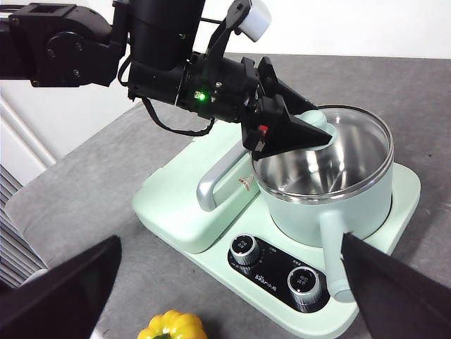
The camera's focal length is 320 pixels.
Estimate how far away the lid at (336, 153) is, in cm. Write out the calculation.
Actual span ≈ 14.1 cm
Opposite edges: (280, 198), (380, 119)
Apparent span = √((380 − 280)² + (198 − 119)²) = 127 px
Depth = focal length × actual span ÷ apparent span = 320 × 14.1 ÷ 127 = 35.5 cm
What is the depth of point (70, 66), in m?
0.285
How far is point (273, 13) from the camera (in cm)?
86.1
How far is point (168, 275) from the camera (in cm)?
47.8
